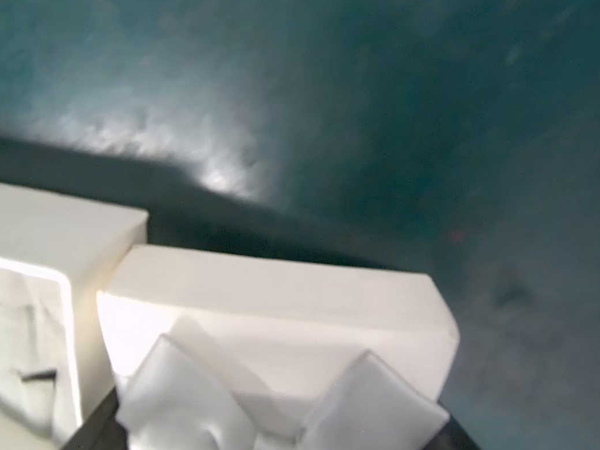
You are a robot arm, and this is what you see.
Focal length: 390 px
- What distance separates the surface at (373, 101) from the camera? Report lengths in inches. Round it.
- 3 inches.
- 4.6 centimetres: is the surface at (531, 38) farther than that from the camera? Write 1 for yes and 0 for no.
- 1
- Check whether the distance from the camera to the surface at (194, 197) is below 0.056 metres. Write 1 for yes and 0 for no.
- 0
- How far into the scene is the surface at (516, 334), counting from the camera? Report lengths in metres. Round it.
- 0.10 metres.
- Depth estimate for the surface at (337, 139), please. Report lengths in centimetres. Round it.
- 9 centimetres.
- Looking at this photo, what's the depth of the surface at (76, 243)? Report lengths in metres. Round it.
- 0.09 metres.
